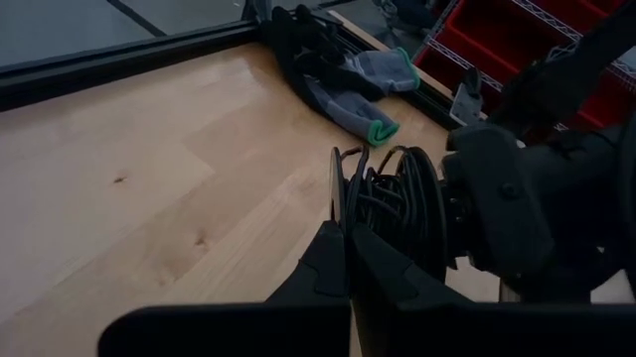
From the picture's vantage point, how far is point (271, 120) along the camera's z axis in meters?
0.344

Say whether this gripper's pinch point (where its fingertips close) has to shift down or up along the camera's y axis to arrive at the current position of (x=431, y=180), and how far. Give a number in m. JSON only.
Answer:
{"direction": "up", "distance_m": 0.019}

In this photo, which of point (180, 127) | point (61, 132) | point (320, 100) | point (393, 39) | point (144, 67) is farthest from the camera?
point (393, 39)

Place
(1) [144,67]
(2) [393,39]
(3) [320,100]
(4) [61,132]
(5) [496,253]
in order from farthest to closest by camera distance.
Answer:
(2) [393,39] > (3) [320,100] > (1) [144,67] > (4) [61,132] > (5) [496,253]

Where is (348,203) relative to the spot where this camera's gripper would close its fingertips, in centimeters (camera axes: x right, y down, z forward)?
(0.0, -1.1, 0.5)

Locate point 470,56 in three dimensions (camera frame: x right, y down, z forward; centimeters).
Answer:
(75.1, -62.7, 159.6)

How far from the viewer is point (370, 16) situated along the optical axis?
3.343 meters

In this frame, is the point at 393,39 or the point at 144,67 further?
the point at 393,39

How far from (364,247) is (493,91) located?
1739 mm

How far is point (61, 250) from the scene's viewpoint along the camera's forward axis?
181mm

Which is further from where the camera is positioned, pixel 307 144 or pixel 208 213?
pixel 307 144

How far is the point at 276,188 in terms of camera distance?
0.926ft

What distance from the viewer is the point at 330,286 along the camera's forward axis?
0.210 feet

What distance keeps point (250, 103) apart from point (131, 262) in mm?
208

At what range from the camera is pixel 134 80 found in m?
0.296

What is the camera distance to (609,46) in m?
0.376

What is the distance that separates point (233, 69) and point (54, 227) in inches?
9.96

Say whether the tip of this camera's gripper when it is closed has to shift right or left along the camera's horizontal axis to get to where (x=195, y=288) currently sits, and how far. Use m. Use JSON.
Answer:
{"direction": "left", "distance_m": 0.088}

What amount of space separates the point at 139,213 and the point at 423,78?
581mm

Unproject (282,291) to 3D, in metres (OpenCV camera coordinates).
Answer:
(-0.007, 0.021, 0.063)

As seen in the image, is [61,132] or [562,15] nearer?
[61,132]

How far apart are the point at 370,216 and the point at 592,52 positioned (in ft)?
1.465

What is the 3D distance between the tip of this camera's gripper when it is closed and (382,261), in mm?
34

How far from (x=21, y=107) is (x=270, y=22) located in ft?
0.957

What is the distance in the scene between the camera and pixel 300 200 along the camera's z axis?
286 millimetres

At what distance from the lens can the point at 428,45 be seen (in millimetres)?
1697

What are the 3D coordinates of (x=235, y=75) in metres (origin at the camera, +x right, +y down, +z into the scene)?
(-0.099, -0.122, 0.371)
